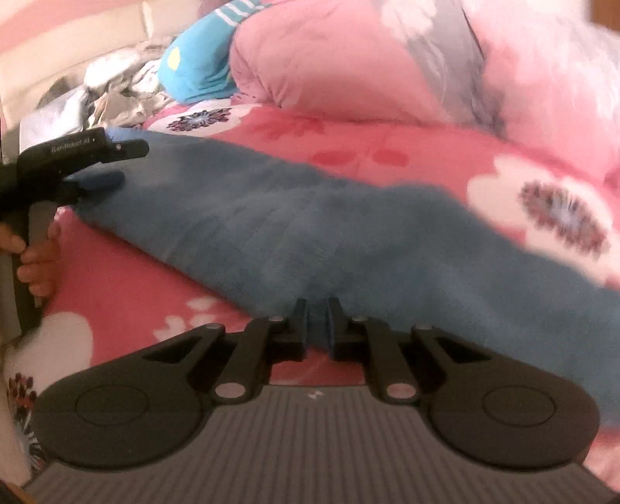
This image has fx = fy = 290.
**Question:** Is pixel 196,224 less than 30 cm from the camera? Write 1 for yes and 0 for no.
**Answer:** 1

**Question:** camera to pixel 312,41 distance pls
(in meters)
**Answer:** Maybe 0.374 m.

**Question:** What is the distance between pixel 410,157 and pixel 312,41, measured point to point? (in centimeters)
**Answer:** Somewhere around 24.4 cm.

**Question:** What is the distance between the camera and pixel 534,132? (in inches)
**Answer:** Maybe 12.2 in.

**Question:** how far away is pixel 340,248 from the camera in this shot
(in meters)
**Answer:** 0.168 m, roughly.

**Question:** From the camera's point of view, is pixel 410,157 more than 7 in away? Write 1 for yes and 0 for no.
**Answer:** 1

